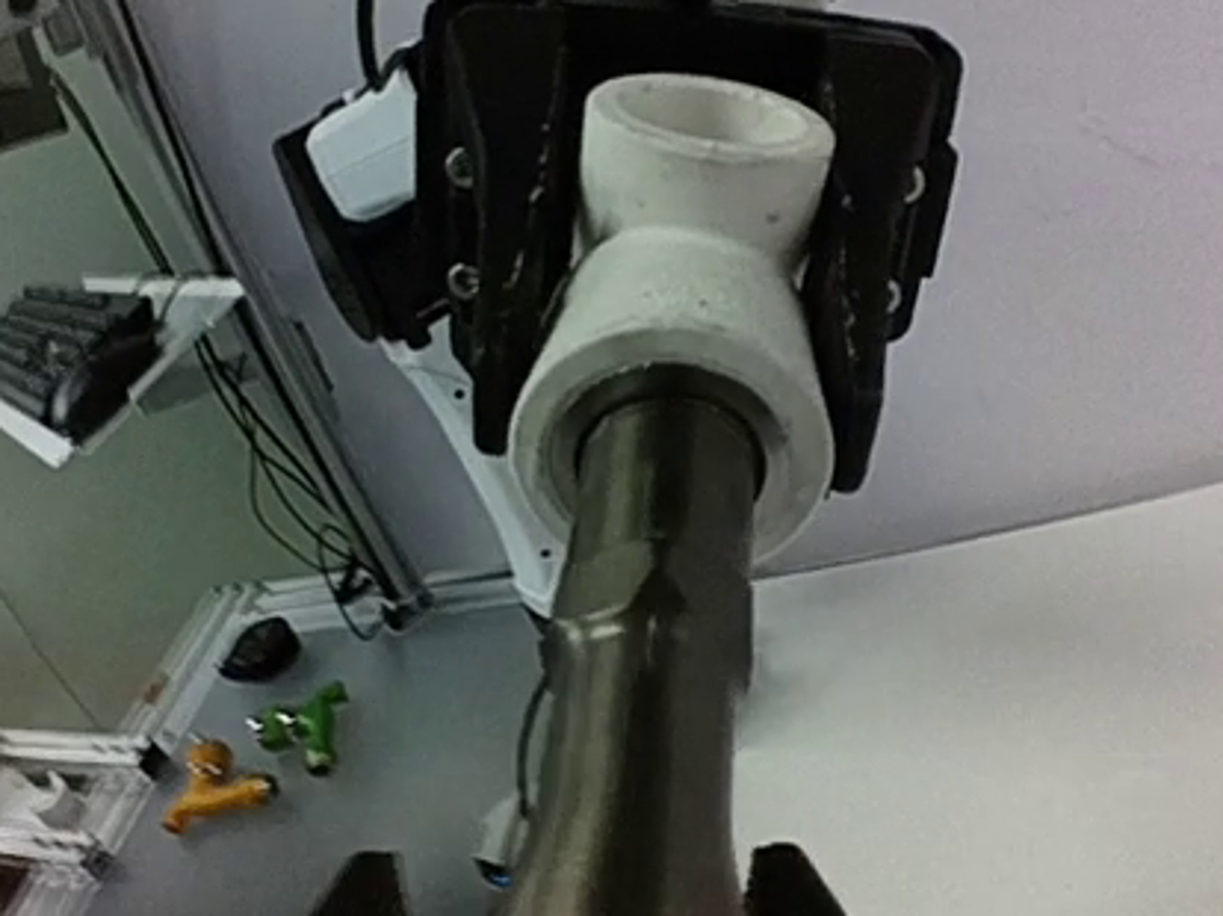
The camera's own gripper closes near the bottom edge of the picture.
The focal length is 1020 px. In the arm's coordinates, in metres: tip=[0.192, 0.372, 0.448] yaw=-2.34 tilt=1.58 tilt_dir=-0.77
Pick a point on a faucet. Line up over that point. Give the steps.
Faucet: pixel (645, 731)
Spot straight below the gripper: below the image
Offset right in the image ≈ 0.011 m
Offset up in the image ≈ -0.004 m
Image right, in the arm's axes = (cos(yaw), sin(yaw)) = (cos(-2.34), sin(-2.34)) = (-0.696, -0.718)
Image up, in the arm's axes = (-sin(yaw), cos(yaw)) = (0.718, -0.696)
Move = offset right × image right + offset up × image up = 0.011 × (-0.696, -0.718) + (-0.004) × (0.718, -0.696) = (-0.011, -0.005) m
New position = tip + move = (0.192, 0.372) + (-0.011, -0.005) = (0.181, 0.367) m
Distance to move = √((-0.011)² + (-0.005)²) = 0.012 m
Lined up already (within 0.02 m)? 0.012 < 0.02, so yes
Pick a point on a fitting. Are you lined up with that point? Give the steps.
Fitting: pixel (689, 296)
Spot straight below the gripper: below the image
Offset right in the image ≈ 0.024 m
Offset up in the image ≈ 0.046 m
Image right, in the arm's axes = (cos(yaw), sin(yaw)) = (cos(-2.34), sin(-2.34)) = (-0.696, -0.718)
Image up, in the arm's axes = (-sin(yaw), cos(yaw)) = (0.718, -0.696)
Move = offset right × image right + offset up × image up = 0.024 × (-0.696, -0.718) + 0.046 × (0.718, -0.696) = (0.016, -0.049) m
New position = tip + move = (0.192, 0.372) + (0.016, -0.049) = (0.208, 0.323) m
Distance to move = √(0.016² + (-0.049)²) = 0.052 m
Lined up (within 0.02 m)? 0.052 ≥ 0.02, so no
